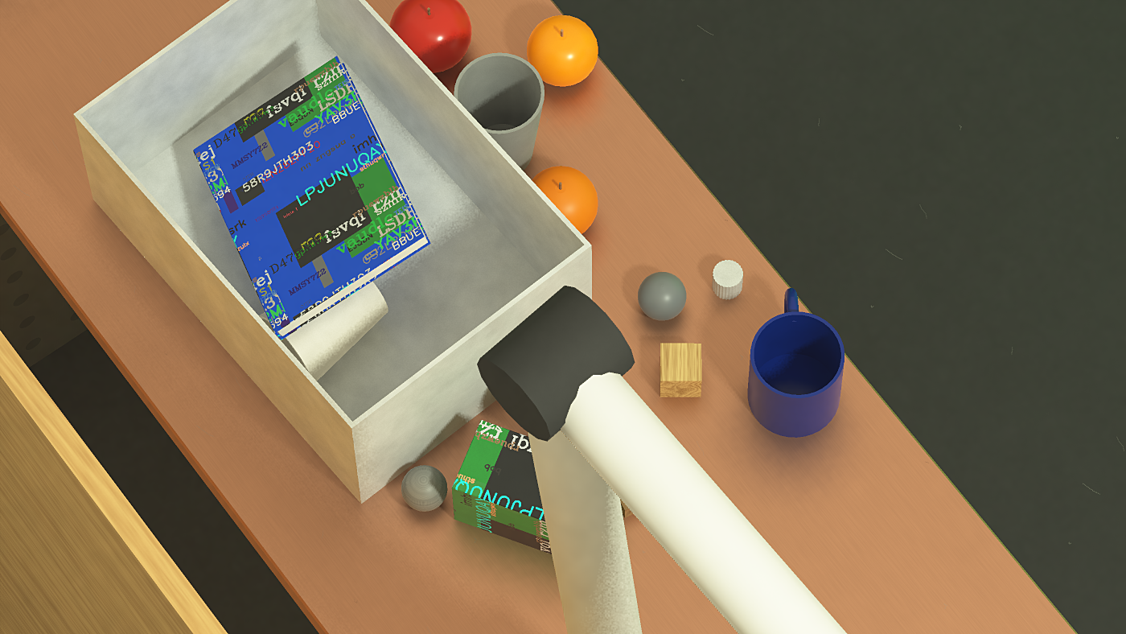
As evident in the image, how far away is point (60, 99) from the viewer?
4.239m

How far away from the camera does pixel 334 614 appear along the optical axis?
13.249ft

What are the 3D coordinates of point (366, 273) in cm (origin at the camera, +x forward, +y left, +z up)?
(403.0, 16.8, 3.7)

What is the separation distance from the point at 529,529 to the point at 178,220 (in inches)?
17.40

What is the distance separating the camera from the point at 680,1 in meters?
5.295

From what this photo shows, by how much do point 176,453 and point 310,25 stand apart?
37.87 inches

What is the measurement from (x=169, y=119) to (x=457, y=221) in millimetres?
270

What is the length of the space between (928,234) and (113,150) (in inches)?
51.37

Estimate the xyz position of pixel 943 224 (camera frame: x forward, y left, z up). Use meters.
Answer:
(5.181, -0.416, 0.102)

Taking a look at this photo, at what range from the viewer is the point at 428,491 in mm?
4043

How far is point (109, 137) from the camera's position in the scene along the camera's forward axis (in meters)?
4.117

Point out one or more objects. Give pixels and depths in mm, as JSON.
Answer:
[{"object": "book", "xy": [310, 198], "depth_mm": 4094}, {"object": "cap", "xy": [727, 279], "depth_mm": 4133}]

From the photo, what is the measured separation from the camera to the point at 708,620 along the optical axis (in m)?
4.033

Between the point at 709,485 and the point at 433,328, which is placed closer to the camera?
the point at 709,485

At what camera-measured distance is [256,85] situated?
4240mm

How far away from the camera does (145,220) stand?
4.074 meters

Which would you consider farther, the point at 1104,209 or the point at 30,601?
the point at 1104,209

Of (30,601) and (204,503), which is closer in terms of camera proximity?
(30,601)
